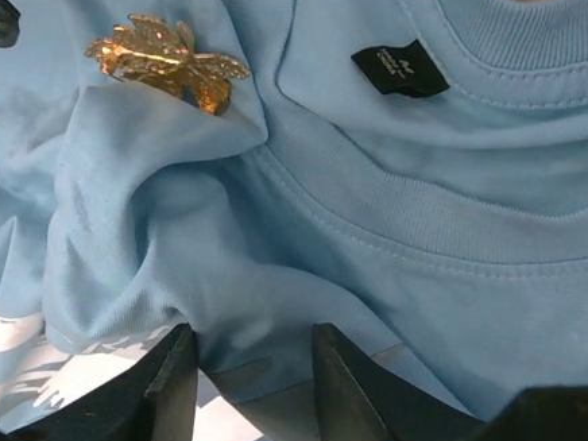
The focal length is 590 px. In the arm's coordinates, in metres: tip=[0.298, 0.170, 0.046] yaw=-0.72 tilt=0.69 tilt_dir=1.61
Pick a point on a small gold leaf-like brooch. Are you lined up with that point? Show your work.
Small gold leaf-like brooch: pixel (147, 55)
Spot straight below the gripper: (254, 332)
Error right in the image ≈ -0.035 m
Error up in the image ≈ 0.067 m
Image right, in the arm's axes = (cos(yaw), sin(yaw)) = (cos(-0.72), sin(-0.72)) = (0.752, -0.659)
Image up, in the arm's axes = (-sin(yaw), cos(yaw)) = (0.659, 0.752)
Move = error right · image right + error up · image up = -0.035 · (0.752, -0.659) + 0.067 · (0.659, 0.752) = (0.018, 0.073) m
New position = tip + move = (0.298, 0.170) + (0.018, 0.073) = (0.316, 0.243) m
Length of the move = √(0.018² + 0.073²) = 0.075 m
Lined up (within 0.02 m)? 0.075 ≥ 0.02, so no
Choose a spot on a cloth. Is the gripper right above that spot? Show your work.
Cloth: pixel (545, 227)
Spot straight below the gripper: (254, 332)
Error right in the image ≈ 0.061 m
Error up in the image ≈ 0.027 m
Image right, in the arm's axes = (cos(yaw), sin(yaw)) = (cos(-0.72), sin(-0.72)) = (0.752, -0.659)
Image up, in the arm's axes = (-sin(yaw), cos(yaw)) = (0.659, 0.752)
Move = error right · image right + error up · image up = 0.061 · (0.752, -0.659) + 0.027 · (0.659, 0.752) = (0.064, -0.020) m
New position = tip + move = (0.298, 0.170) + (0.064, -0.020) = (0.362, 0.150) m
Length of the move = √(0.064² + (-0.020)²) = 0.067 m
Lined up (within 0.02 m)? 0.067 ≥ 0.02, so no
